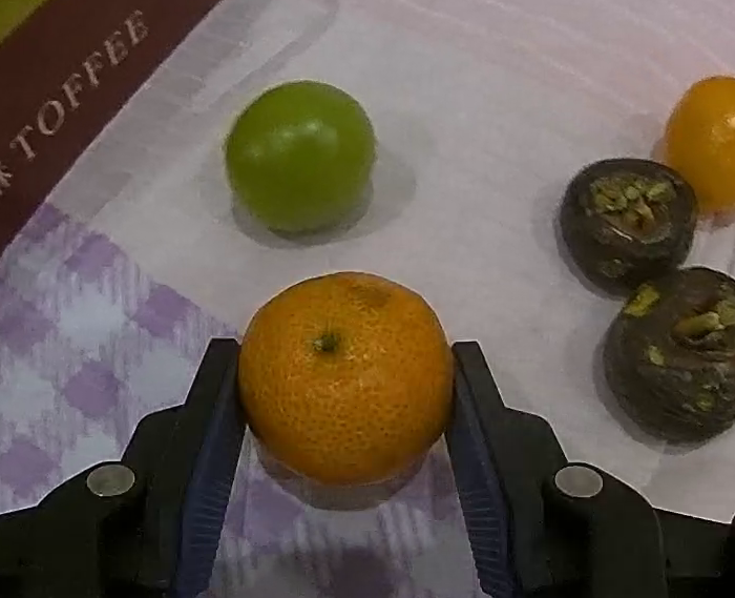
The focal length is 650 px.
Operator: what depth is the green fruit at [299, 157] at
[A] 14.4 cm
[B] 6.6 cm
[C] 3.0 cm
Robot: [A] 14.4 cm
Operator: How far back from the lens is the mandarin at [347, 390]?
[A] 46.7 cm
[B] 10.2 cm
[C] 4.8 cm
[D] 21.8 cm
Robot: [B] 10.2 cm
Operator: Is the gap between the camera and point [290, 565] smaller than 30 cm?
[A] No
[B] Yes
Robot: [B] Yes
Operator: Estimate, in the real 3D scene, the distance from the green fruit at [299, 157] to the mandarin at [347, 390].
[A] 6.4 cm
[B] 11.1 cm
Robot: [A] 6.4 cm
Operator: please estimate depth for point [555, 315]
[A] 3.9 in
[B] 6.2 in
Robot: [B] 6.2 in
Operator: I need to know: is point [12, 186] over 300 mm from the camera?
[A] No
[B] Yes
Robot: [A] No
